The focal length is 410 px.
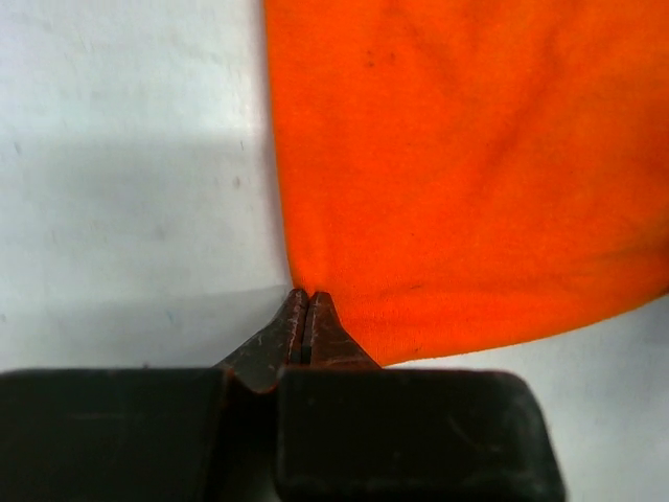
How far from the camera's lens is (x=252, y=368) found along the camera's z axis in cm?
7.9

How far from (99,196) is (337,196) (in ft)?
0.26

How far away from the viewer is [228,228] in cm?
14.2

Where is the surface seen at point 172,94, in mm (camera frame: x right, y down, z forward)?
(-49, -51, 129)

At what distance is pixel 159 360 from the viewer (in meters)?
0.15

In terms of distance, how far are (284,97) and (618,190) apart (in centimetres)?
13.7

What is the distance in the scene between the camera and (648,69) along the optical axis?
0.15m

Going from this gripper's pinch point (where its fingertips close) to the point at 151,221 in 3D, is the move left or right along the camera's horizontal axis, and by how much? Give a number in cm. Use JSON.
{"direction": "left", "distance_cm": 5.3}

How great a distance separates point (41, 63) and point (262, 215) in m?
0.08

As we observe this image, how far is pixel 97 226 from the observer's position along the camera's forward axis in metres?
0.13

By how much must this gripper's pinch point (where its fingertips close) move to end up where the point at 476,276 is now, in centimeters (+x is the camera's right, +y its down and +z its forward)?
(6.3, -0.8, 1.0)

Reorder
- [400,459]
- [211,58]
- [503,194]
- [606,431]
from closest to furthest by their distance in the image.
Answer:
[400,459]
[211,58]
[503,194]
[606,431]

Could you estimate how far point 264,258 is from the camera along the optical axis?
14.7 centimetres

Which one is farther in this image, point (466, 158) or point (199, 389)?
point (466, 158)

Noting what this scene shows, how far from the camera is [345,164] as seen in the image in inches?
5.56

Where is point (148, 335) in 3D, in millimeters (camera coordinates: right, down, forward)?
(-63, 28, 144)

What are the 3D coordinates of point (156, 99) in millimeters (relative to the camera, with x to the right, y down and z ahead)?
(-54, -49, 129)

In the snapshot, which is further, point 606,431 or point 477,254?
point 606,431

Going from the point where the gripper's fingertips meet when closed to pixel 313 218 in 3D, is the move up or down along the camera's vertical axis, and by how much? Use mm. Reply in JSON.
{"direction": "up", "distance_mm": 30}

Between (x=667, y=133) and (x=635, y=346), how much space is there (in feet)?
0.33

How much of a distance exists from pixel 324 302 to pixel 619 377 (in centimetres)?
16.5

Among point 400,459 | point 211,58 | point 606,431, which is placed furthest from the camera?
point 606,431

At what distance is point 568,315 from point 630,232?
0.139ft

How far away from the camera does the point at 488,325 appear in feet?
0.54

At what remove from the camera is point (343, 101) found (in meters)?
0.14

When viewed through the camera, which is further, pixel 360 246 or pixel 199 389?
pixel 360 246

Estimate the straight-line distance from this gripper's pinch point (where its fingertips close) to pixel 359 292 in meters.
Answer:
0.02
